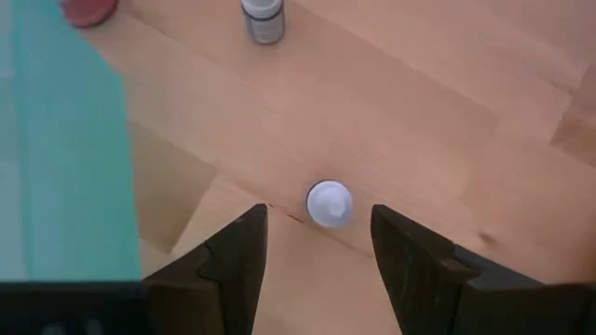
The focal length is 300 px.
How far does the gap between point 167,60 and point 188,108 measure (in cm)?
2.8

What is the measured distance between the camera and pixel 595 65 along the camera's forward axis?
0.511 ft

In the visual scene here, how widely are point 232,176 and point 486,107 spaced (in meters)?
0.135

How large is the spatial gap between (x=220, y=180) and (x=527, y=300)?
129 millimetres

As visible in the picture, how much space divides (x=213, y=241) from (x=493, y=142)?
147mm

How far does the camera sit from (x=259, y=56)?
0.156 metres

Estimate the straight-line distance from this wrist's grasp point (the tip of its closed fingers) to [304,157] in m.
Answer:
0.049

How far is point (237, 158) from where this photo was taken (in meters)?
0.151

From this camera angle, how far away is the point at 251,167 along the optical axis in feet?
0.495

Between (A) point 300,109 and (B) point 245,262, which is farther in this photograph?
(A) point 300,109

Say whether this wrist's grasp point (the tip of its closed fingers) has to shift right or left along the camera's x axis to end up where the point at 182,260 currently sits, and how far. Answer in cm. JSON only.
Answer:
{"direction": "left", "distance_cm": 3.5}

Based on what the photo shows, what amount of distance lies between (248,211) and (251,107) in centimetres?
7.5

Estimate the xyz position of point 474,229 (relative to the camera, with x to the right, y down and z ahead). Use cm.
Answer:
(8.8, 3.1, 14.9)

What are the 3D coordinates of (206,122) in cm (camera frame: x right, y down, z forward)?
(-4.6, -2.2, 15.3)

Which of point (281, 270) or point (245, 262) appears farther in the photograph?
point (281, 270)

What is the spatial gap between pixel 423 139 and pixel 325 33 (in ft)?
0.244

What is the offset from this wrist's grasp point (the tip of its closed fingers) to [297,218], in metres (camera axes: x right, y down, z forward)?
(-0.010, 0.007, 0.040)

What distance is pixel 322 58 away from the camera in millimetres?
155

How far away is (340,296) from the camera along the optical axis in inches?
5.73

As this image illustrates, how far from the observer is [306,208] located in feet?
0.490

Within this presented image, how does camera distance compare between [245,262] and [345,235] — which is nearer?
[245,262]

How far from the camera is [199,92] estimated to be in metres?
0.154

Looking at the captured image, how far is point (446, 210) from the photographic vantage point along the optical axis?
0.150 meters

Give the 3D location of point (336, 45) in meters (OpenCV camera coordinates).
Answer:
(0.020, -0.063, 0.156)

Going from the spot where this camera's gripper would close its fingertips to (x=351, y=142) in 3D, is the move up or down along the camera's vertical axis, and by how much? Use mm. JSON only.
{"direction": "up", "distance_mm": 30}
